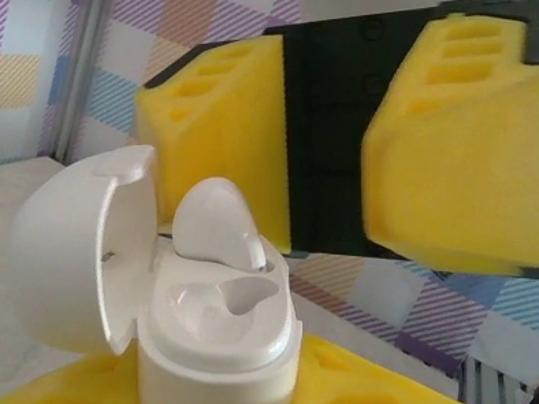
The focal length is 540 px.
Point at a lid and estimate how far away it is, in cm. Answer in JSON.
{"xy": [84, 238], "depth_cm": 6.5}
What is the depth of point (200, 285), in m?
0.072
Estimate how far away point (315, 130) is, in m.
0.157
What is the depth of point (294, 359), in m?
0.064
